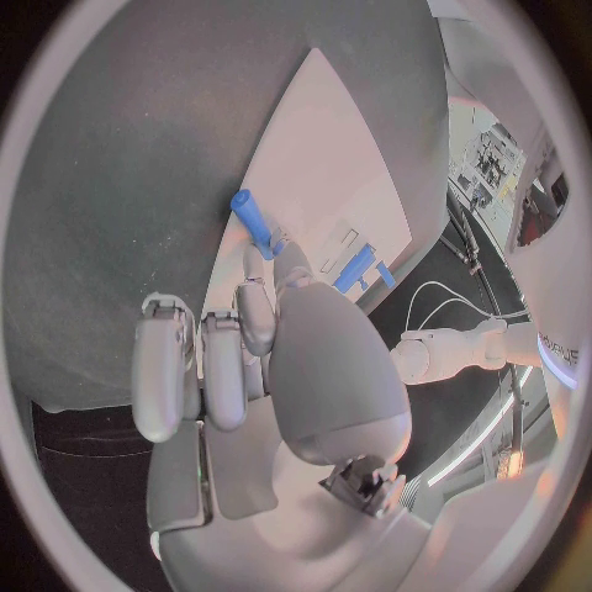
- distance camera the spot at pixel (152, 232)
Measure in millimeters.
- 84 mm
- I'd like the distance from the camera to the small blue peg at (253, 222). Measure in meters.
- 0.106 m
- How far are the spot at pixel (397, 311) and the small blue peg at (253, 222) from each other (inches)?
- 30.4 in
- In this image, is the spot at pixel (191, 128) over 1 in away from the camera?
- Yes
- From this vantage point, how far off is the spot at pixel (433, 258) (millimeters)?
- 574 mm
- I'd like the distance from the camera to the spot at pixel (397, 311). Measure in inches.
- 26.3 in
